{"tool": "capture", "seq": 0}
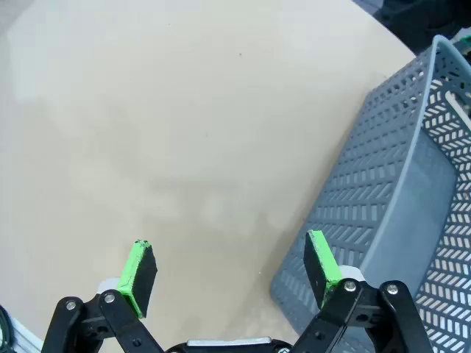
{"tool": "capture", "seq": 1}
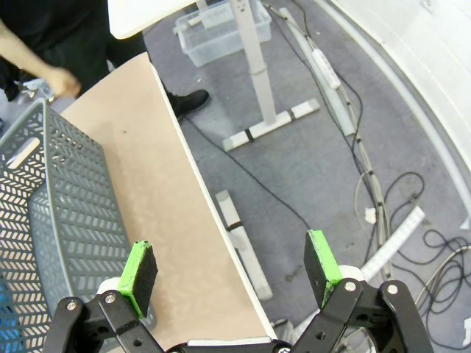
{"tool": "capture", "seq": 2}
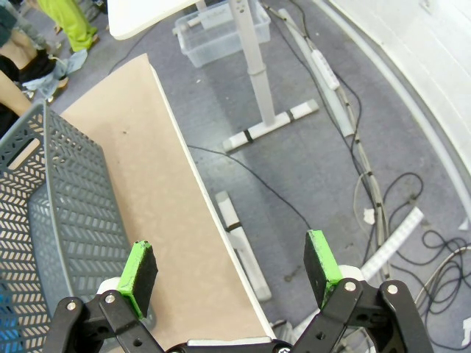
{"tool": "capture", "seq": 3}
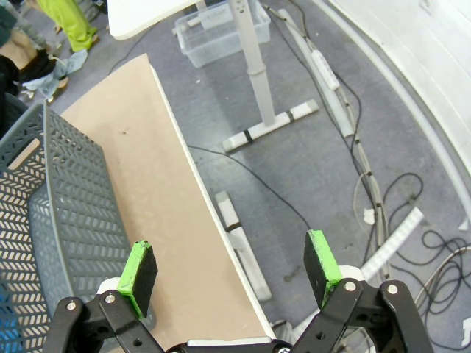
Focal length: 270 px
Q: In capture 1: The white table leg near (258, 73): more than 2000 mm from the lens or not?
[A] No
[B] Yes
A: A
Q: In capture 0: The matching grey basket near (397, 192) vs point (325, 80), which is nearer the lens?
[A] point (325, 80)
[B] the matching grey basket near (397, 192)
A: B
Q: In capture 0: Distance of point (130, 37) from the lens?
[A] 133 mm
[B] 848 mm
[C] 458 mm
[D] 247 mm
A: D
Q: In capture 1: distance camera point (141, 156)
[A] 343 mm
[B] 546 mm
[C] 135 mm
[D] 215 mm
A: A
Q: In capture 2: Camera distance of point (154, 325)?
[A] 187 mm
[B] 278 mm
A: B
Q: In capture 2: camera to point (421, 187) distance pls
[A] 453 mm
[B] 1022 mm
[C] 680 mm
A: B
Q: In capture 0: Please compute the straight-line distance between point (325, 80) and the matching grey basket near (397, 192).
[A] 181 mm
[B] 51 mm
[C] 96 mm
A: A
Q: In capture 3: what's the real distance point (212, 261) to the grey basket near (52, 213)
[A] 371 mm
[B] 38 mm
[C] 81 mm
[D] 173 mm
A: D
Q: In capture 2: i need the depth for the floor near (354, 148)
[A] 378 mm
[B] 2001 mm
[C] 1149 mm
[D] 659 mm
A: C
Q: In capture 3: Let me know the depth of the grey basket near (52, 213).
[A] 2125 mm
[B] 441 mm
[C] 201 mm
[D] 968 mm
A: C
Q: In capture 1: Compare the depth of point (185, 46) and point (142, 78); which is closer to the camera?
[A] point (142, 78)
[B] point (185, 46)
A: A
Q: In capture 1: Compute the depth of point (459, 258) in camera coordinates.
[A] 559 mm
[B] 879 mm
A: B
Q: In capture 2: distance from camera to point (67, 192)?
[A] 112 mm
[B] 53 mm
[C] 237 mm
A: C
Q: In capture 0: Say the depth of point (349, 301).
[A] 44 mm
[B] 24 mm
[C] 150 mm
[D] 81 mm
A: D
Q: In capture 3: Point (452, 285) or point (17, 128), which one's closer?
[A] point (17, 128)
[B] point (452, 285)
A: A
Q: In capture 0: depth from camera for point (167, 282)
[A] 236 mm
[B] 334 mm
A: A
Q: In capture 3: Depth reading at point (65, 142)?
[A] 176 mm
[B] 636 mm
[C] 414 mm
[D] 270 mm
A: D
